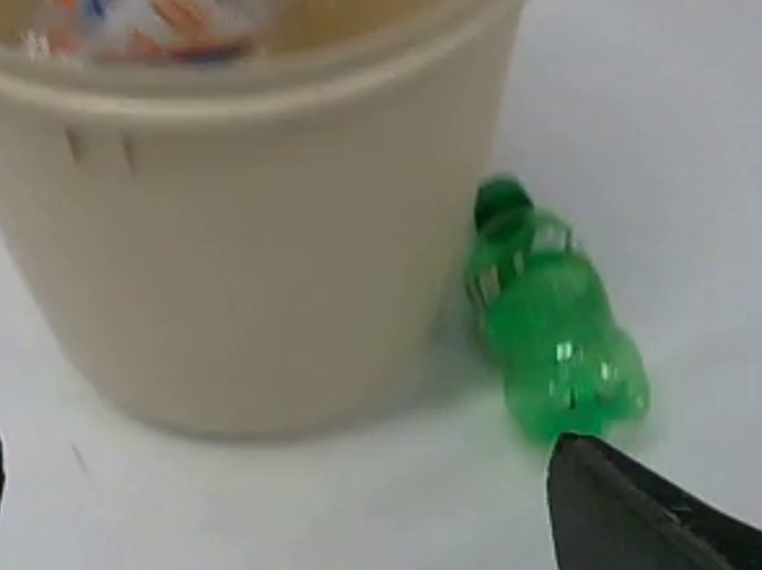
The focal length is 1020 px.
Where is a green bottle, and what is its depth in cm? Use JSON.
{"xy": [574, 371], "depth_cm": 43.7}
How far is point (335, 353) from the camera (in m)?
0.43
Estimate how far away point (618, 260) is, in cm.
54.2
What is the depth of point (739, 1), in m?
0.66
